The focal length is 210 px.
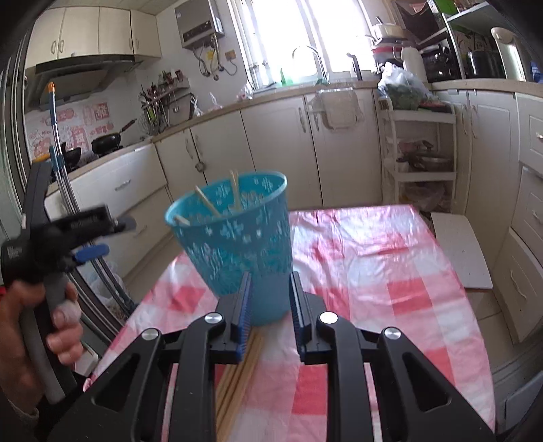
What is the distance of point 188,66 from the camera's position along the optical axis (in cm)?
134.4

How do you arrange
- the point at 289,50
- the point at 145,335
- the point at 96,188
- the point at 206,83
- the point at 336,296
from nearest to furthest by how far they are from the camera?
the point at 145,335, the point at 336,296, the point at 96,188, the point at 289,50, the point at 206,83

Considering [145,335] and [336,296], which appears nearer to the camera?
[145,335]

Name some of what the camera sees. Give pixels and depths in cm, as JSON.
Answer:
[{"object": "basket", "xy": [234, 235], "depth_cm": 16.7}]

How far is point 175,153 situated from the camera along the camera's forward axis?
4.184 feet

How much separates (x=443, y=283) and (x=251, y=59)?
187.5 centimetres

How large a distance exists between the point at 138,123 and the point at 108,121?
1.158 ft

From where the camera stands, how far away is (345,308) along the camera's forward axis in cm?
23.4

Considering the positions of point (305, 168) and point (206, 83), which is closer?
point (305, 168)

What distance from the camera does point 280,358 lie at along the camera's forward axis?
0.641ft

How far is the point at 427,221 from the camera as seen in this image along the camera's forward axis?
2.717ft

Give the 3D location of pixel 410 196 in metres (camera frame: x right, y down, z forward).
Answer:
(0.693, -0.158, 0.873)

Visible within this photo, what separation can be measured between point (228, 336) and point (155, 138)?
5.192ft

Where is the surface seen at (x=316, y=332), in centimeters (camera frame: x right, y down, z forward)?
(1.8, 4.1, 7.4)

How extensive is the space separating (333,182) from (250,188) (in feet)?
3.21

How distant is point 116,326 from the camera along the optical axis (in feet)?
1.35

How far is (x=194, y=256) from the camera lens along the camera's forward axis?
18.7 centimetres

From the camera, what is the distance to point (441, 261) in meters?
0.23
